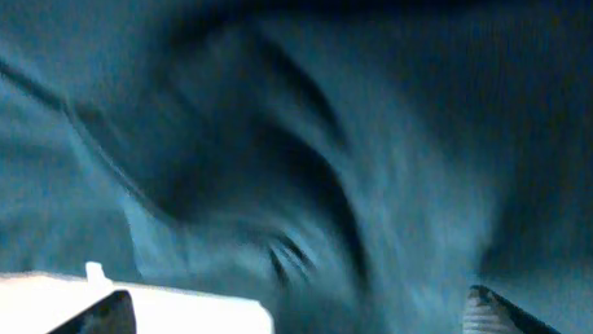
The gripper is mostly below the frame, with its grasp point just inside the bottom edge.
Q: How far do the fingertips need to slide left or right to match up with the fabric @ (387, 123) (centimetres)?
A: 2.9 right
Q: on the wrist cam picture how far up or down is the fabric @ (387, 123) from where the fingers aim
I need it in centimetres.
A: 2.9 up
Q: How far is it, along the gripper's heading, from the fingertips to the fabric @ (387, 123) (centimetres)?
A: 5.5
